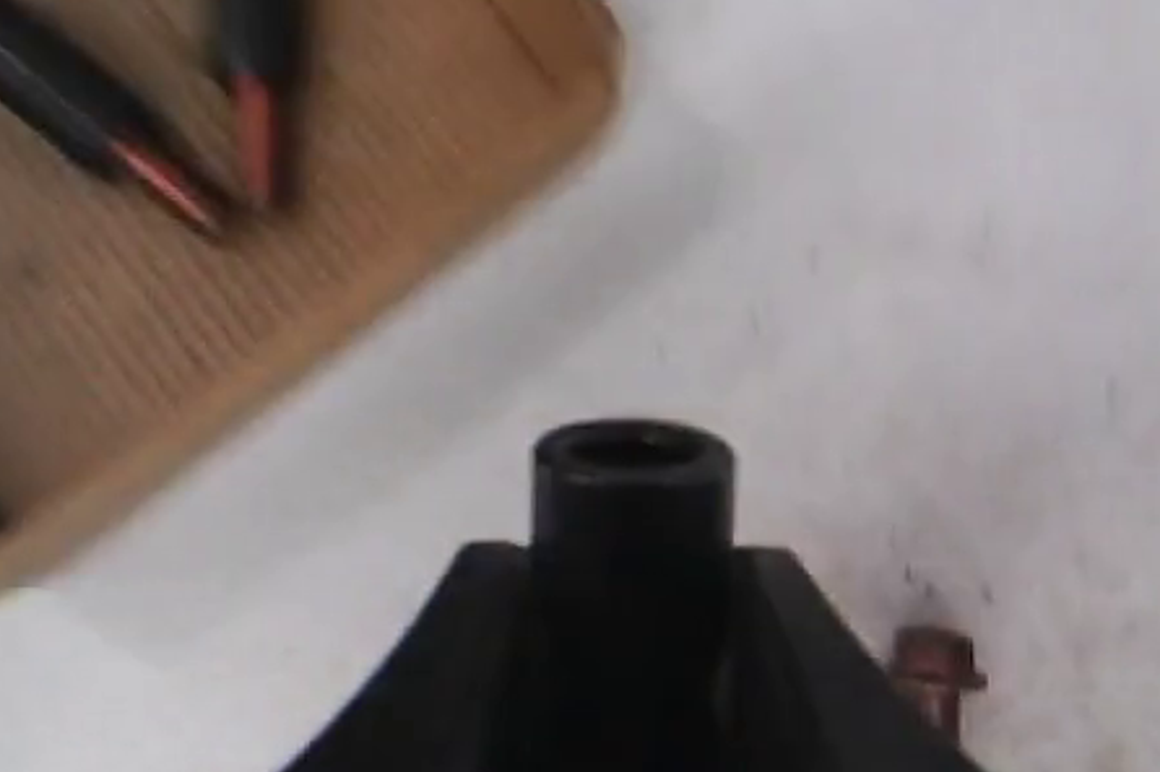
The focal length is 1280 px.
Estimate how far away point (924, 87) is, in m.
0.219
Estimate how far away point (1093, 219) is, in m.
0.221
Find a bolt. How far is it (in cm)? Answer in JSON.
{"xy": [932, 674], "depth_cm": 21.1}
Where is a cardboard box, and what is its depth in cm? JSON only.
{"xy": [9, 349], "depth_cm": 21.6}
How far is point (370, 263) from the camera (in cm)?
21.7
